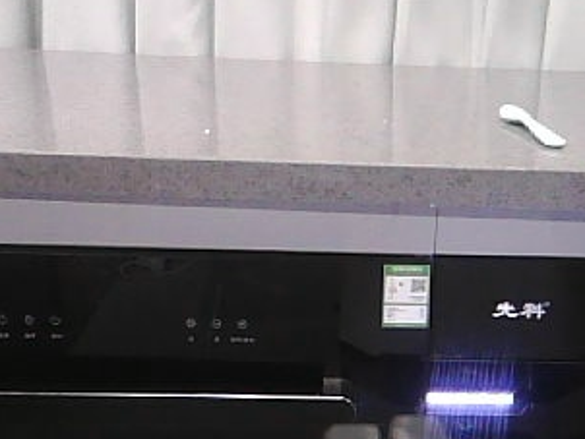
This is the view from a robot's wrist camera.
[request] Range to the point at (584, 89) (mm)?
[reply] approx. 1281 mm
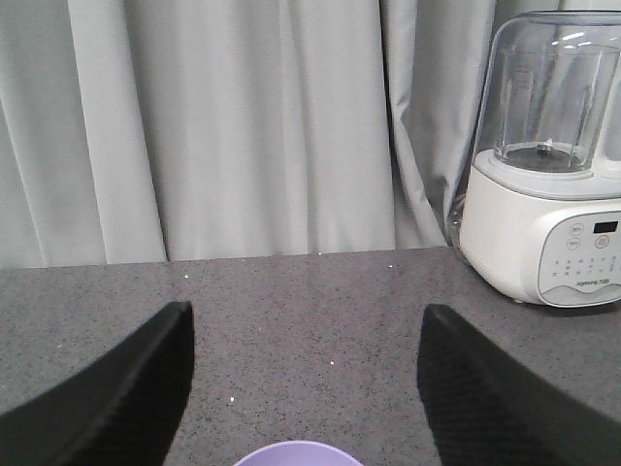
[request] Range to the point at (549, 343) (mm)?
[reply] approx. 593 mm
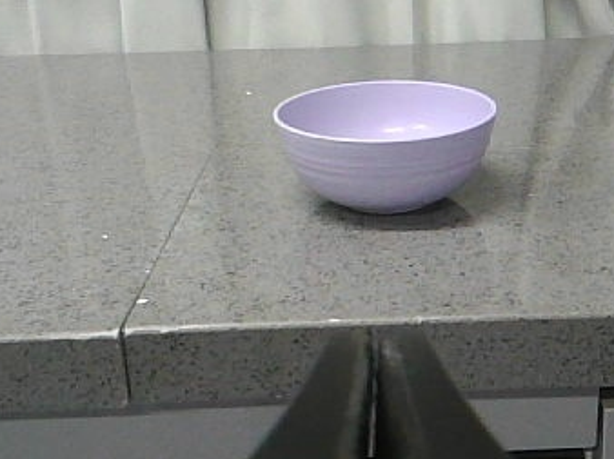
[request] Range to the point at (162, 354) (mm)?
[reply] approx. 432 mm
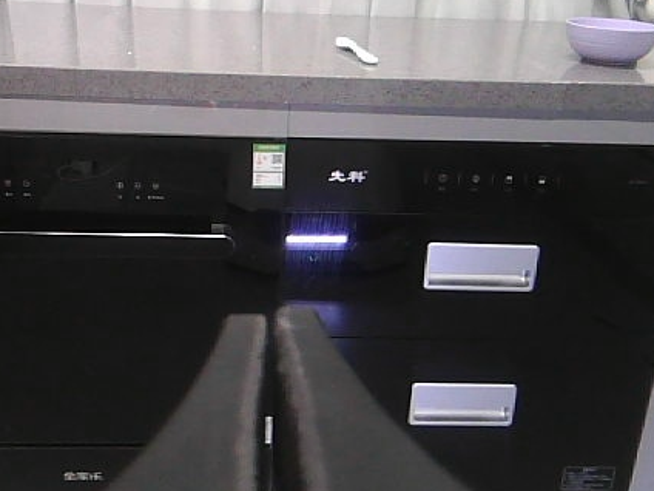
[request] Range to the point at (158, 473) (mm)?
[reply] approx. 76 mm
